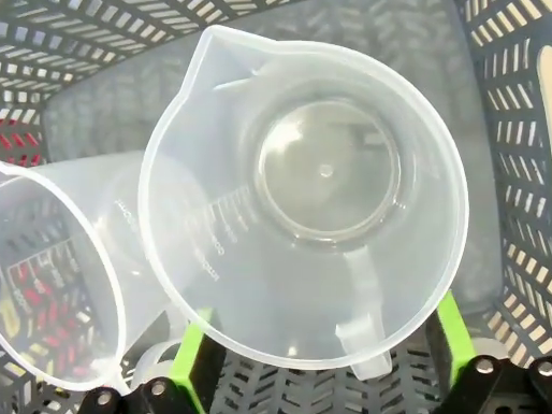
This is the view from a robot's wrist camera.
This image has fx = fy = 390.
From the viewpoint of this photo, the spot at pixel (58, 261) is 19.7 cm away.
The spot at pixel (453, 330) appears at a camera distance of 11.3 cm.
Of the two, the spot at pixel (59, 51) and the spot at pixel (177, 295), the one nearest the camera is the spot at pixel (177, 295).
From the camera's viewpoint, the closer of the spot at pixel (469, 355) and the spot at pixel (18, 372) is the spot at pixel (469, 355).
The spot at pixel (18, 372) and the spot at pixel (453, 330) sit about 23.3 cm from each other.
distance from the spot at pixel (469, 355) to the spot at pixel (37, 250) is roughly 20.4 cm
